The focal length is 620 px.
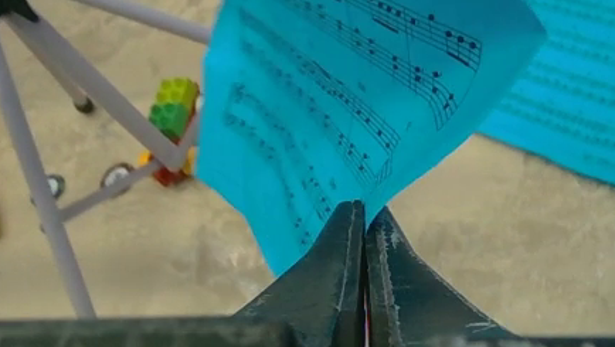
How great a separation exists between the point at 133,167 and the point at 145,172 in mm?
95

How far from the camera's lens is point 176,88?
0.625 m

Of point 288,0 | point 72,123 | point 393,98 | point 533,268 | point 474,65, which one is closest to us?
point 474,65

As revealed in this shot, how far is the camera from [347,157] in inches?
6.29

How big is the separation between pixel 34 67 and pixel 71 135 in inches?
6.40

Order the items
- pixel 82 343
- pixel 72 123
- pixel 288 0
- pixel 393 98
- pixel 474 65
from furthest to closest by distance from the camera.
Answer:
pixel 72 123 → pixel 288 0 → pixel 393 98 → pixel 474 65 → pixel 82 343

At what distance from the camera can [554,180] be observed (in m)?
0.472

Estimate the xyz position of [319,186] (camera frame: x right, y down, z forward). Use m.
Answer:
(0.004, 0.003, 0.174)

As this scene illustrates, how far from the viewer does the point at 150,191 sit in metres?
0.632

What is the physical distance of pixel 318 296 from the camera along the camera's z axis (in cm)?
8.8

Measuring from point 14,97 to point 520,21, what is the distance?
40.1cm

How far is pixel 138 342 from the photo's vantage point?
0.035 meters

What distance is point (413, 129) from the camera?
13.5 centimetres

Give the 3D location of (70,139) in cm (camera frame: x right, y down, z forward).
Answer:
(-26.6, -4.0, 72.2)

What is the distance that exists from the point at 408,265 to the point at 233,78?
120 millimetres

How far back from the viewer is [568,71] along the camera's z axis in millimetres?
515

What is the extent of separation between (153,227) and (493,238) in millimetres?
321

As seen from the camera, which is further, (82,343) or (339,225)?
(339,225)

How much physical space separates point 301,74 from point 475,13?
6.8 cm

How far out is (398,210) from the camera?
513 millimetres

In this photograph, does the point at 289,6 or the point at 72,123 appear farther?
the point at 72,123

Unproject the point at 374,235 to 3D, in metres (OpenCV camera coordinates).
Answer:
(0.013, 0.012, 0.117)

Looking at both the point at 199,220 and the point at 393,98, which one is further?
the point at 199,220
